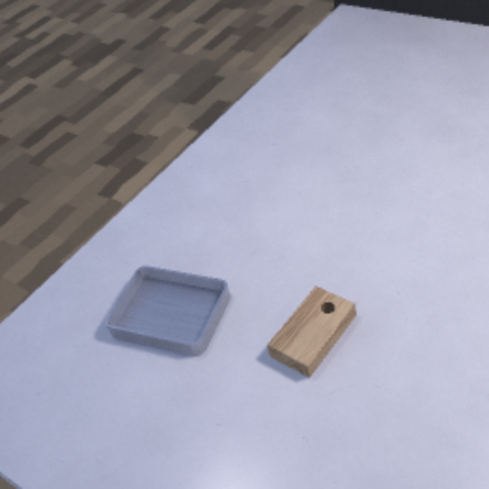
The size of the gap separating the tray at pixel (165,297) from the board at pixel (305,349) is 6.0 centimeters.
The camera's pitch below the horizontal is 44°.
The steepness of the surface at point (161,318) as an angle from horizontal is 0°.
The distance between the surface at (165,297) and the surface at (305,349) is 16.5 centimeters.
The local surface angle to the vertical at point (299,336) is 90°.
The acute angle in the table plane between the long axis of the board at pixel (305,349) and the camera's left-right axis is 52°.
